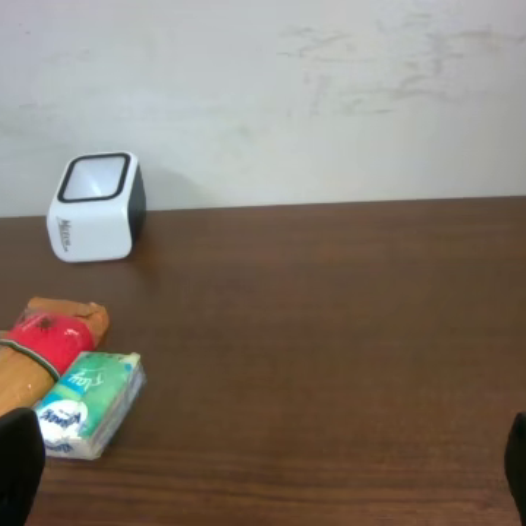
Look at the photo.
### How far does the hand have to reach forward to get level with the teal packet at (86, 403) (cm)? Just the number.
16.6

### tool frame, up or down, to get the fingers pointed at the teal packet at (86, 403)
down

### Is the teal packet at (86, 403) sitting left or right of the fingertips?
left

